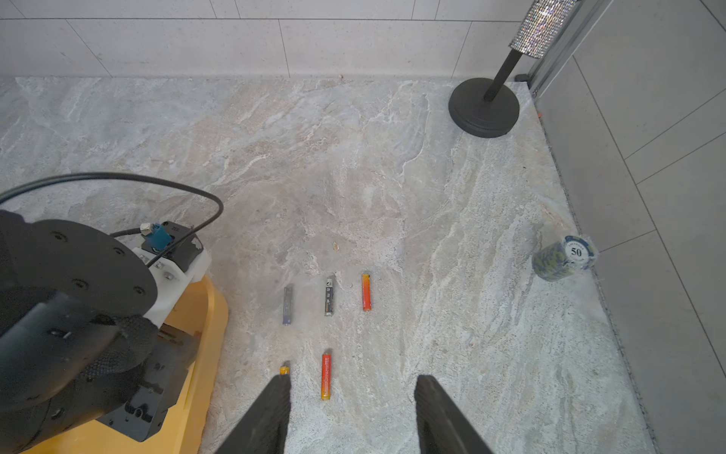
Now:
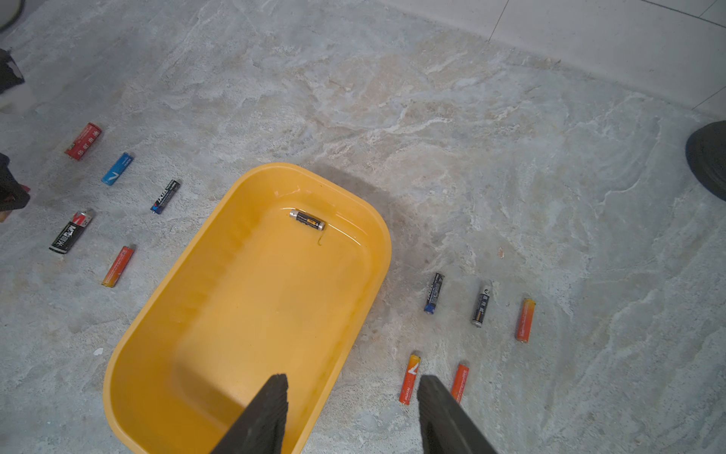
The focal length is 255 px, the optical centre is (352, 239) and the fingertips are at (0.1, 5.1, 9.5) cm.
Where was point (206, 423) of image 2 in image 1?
out of view
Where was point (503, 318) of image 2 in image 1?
[350, 298]
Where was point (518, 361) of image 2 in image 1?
[370, 328]
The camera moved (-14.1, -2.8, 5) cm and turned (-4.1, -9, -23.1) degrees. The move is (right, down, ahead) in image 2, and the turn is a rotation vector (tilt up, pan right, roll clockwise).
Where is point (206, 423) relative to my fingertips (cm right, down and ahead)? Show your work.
In image 1: out of view, so can't triangulate
Estimated depth ≈ 24.3 cm
Right of the camera ≈ -13.9 cm
Down from the camera ≈ 16.3 cm
Offset = (right, down, depth) - fingertips = (-13.9, 16.3, 24.3) - (0.1, 5.1, 9.5) = (-14.0, 11.2, 14.8) cm
Would closing now pinch that exact spot? no
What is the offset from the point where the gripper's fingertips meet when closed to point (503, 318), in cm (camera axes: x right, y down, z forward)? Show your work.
In image 1: (350, 298)
Lens distortion: small
With the camera's turn undone = (350, 298) rotated by (4.1, 9, 23.1) degrees = (370, 282)
Shift in x = 370 - 503 = -133 px
Pixels from centre = 370 - 352 = 18 px
Depth = (focal length × move right - pixels from centre × move ahead) / shift = (255 × (-14.1) - 18 × 5) / (-133) = (-3595.5 - 90) / (-133) = -3685.5 / (-133) = 27.7 cm
Right of the camera ≈ 16.5 cm
Down from the camera ≈ 8.0 cm
Offset = (right, down, depth) - fingertips = (16.5, 8.0, 27.7) - (0.1, 5.1, 9.5) = (16.4, 2.9, 18.2) cm
Would closing now pinch that exact spot? no
